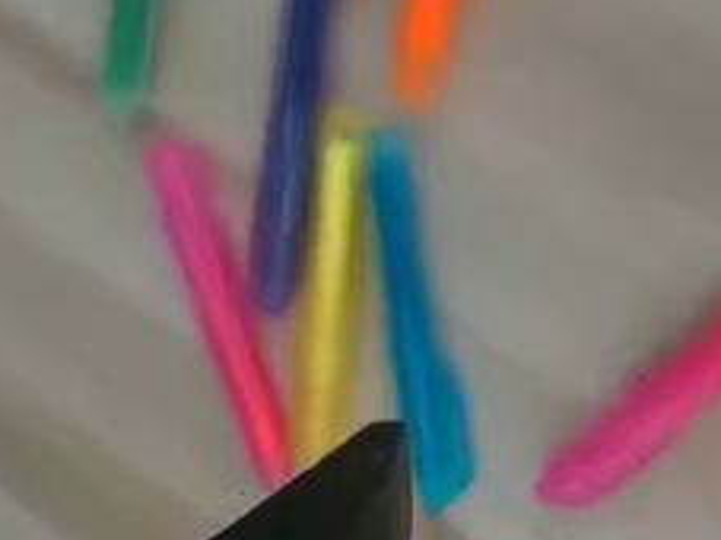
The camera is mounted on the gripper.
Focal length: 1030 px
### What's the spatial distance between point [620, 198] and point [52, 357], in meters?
0.161 m

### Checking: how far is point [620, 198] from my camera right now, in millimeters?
209 mm

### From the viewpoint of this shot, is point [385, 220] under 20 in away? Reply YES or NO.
YES

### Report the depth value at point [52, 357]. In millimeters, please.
291 mm

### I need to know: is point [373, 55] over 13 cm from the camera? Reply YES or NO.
YES

